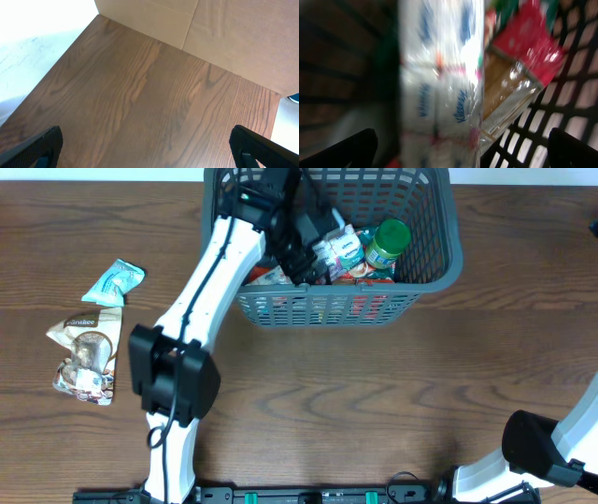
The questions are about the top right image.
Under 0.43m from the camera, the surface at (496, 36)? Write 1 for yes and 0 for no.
1
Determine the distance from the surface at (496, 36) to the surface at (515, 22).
0.032m
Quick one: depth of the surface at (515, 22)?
0.191m
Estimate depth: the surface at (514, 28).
0.192m
